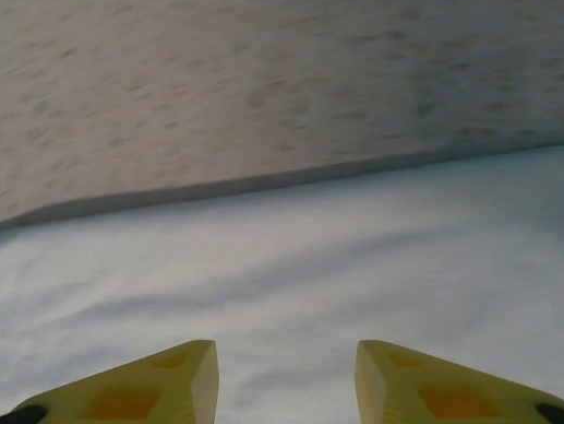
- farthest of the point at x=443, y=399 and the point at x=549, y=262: the point at x=549, y=262
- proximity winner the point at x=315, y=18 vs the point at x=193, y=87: the point at x=315, y=18
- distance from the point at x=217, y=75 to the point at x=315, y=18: 3.8 centimeters
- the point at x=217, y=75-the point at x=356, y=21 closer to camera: the point at x=356, y=21
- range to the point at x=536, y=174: 11.5 centimeters
